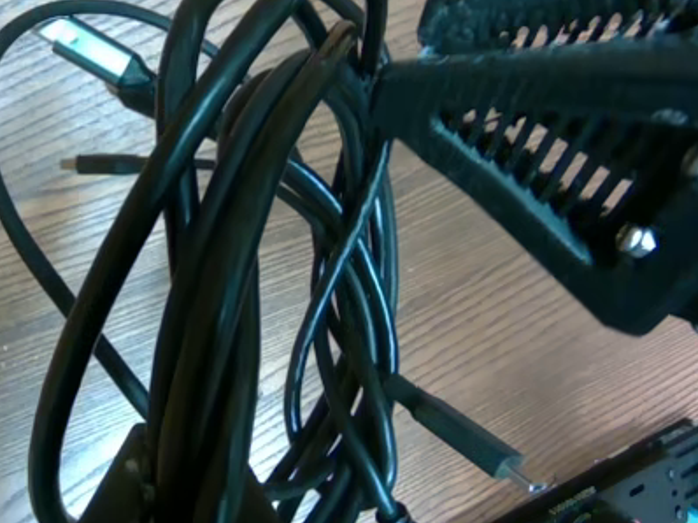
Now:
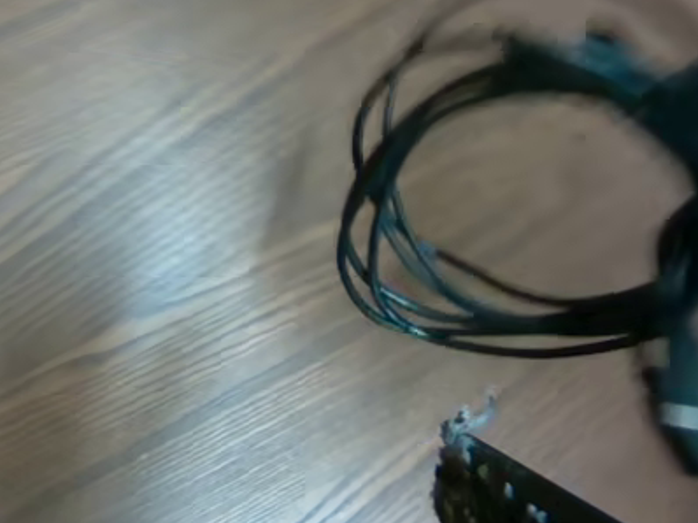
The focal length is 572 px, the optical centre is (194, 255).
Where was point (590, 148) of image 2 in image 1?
hidden
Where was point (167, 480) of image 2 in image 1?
[27, 373]
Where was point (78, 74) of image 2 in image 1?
out of view
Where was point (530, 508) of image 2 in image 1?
on the gripper
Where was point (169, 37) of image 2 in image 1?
out of view
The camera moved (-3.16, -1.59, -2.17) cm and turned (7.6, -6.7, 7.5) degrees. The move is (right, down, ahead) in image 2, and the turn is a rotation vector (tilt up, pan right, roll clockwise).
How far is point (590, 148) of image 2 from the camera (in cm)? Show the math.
Same point in image 1: hidden, so can't triangulate
Depth ≈ 42.7 cm
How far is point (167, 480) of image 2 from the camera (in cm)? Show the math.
Same point in image 1: (27, 373)
Lens distortion: small
With the camera's turn undone = (27, 373) rotated by (-7.6, 6.7, -7.5) degrees = (114, 468)
Shift in x = 114 - 167 = -53 px
Pixels from centre = 114 - 194 = -80 px
Depth = (focal length × move right - pixels from centre × move ahead) / shift = (572 × (-3.16) - (-80) × (-2.17)) / (-53) = (-1807.52 - 173.6) / (-53) = -1981.12 / (-53) = 37.4 cm
